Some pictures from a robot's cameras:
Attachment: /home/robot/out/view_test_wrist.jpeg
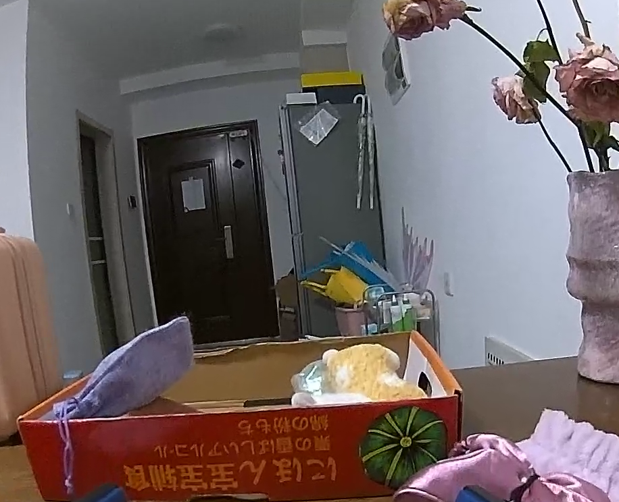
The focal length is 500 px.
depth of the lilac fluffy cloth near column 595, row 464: 0.235 metres
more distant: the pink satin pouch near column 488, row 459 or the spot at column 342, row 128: The spot at column 342, row 128
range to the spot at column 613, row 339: 0.489 metres
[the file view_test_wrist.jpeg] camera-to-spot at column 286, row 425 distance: 0.309 metres
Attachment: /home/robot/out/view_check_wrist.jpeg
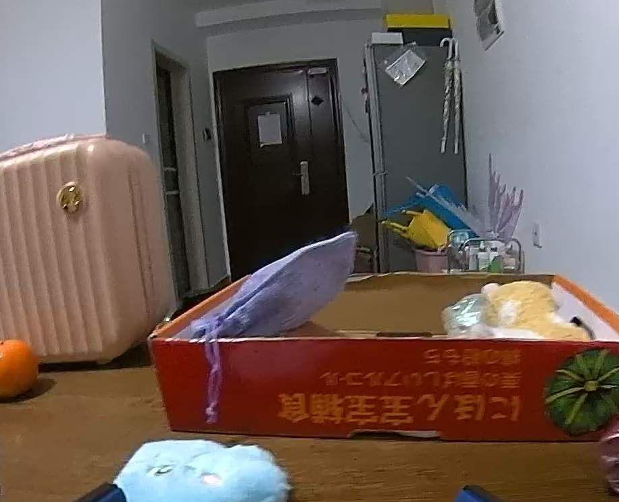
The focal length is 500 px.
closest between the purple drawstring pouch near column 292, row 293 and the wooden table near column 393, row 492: The wooden table
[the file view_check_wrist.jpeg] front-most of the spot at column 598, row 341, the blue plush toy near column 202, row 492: The blue plush toy near column 202, row 492
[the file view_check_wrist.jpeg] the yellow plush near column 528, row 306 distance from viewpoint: 0.360 metres
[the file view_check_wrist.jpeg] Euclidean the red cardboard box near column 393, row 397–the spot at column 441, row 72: 2.956 metres
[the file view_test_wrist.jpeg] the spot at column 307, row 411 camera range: 0.308 metres
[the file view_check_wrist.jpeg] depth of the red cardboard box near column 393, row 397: 0.297 metres
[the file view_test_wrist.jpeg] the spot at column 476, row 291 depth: 1.607 metres
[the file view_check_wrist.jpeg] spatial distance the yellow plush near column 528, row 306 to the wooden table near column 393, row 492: 0.190 metres
